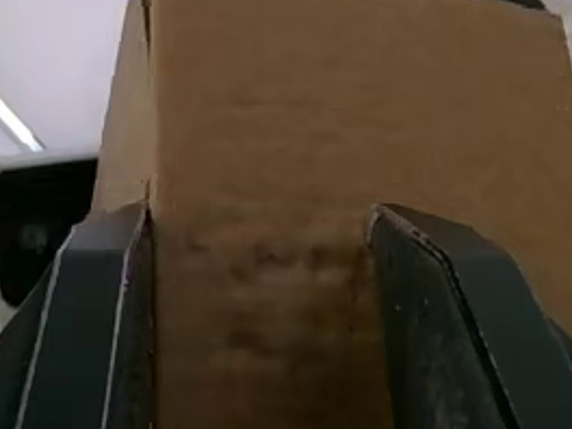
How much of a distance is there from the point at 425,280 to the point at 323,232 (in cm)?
2.4

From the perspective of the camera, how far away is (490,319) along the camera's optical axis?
0.07m

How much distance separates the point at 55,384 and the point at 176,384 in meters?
0.03

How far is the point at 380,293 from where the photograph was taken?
102 mm

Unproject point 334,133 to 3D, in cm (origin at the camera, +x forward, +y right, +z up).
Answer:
(11.1, 0.6, 1.0)

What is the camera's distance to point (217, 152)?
0.10m

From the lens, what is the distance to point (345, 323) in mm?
102

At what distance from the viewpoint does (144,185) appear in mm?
104

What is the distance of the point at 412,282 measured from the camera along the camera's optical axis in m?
0.09

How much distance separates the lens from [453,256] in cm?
8.1

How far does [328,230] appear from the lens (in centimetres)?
10.6

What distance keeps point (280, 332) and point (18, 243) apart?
136mm

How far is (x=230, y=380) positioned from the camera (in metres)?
0.10

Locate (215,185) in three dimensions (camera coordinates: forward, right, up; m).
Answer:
(0.102, -0.009, 0.003)

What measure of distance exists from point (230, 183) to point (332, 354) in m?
0.02

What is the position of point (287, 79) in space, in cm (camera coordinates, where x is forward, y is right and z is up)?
(11.0, 0.0, 1.7)

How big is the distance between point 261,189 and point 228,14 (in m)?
0.02

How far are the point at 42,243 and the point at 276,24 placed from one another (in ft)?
0.42
